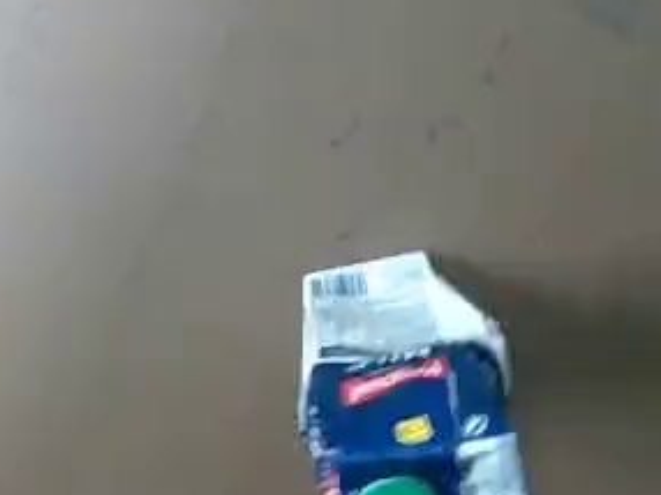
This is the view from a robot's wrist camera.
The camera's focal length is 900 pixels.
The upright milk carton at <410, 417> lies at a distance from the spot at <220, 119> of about 22.3 cm.
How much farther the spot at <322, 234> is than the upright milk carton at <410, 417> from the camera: 15.8 cm.
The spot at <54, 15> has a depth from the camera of 50.5 cm.
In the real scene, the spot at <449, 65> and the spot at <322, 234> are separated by 11.9 cm, point to point.
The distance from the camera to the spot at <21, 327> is 56.3 cm.
